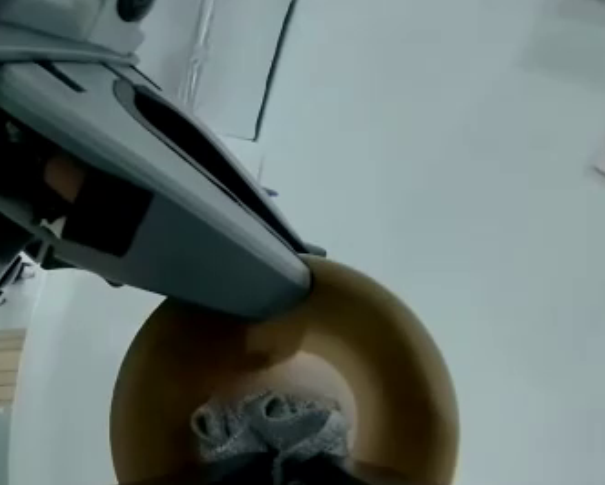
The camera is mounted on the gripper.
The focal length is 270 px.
<question>I wonder if the surface at x=483, y=429 is further away from the camera than the surface at x=529, y=423. (yes/no)</question>
<answer>Yes.</answer>
<question>The surface at x=93, y=340 vs the surface at x=461, y=347: how much deeper into the scene is the first? Tell me briefly.</question>
<answer>Around 105 millimeters, I think.</answer>
<question>I'm trying to figure out if the surface at x=430, y=223 or the surface at x=509, y=358 is closer to the camera. Which? Tell me briefly.</question>
<answer>The surface at x=509, y=358 is closest.</answer>
<question>What's the camera's distance to the surface at x=429, y=323? Tell me briefly.</question>
<answer>Somewhere near 279 millimeters.</answer>
